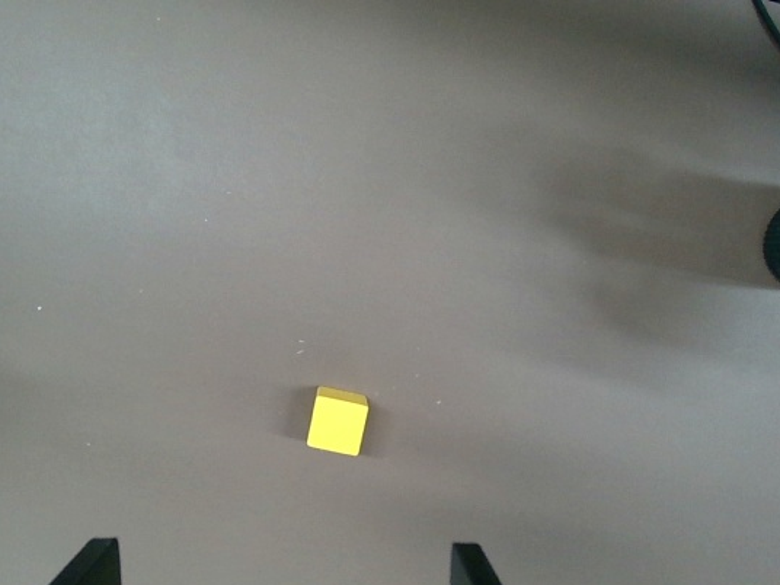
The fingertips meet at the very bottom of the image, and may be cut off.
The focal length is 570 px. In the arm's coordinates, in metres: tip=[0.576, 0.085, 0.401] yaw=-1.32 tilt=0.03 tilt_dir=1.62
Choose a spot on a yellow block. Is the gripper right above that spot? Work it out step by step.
Yellow block: at (339, 415)
Going straight down, the gripper lands at: (326, 367)
Gap right in the image ≈ 0.013 m
Gap up in the image ≈ -0.038 m
Image right, in the arm's axes = (cos(yaw), sin(yaw)) = (cos(-1.32), sin(-1.32)) = (0.248, -0.969)
Image up, in the arm's axes = (-sin(yaw), cos(yaw)) = (0.969, 0.248)
Move = gap right × image right + gap up × image up = 0.013 × (0.248, -0.969) + (-0.038) × (0.969, 0.248) = (-0.034, -0.022) m
Target = tip + move = (0.576, 0.085) + (-0.034, -0.022) = (0.542, 0.063) m
Length of the move = √((-0.034)² + (-0.022)²) = 0.040 m
Lined up (within 0.02 m)? 0.040 ≥ 0.02, so no
